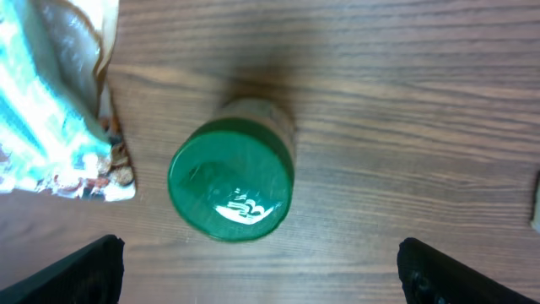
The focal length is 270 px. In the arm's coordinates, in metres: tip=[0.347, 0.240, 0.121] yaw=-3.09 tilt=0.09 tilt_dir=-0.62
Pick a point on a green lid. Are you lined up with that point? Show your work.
Green lid: pixel (231, 179)
Where the gripper would land: (273, 189)
Offset right in the image: about -0.021 m
Offset up in the image: about 0.004 m
Image right, in the arm's axes = (cos(yaw), sin(yaw)) = (cos(-3.09), sin(-3.09)) = (-0.999, -0.052)
Image up, in the arm's axes = (-sin(yaw), cos(yaw)) = (0.052, -0.999)
Move = offset right * image right + offset up * image up = -0.021 * (-0.999, -0.052) + 0.004 * (0.052, -0.999) = (0.021, -0.003) m
Target = tip + move = (0.347, 0.240) + (0.021, -0.003) = (0.368, 0.237) m
Length of the move = sqrt(0.021^2 + (-0.003)^2) = 0.021 m
Lined up (within 0.02 m)? 0.021 >= 0.02, so no
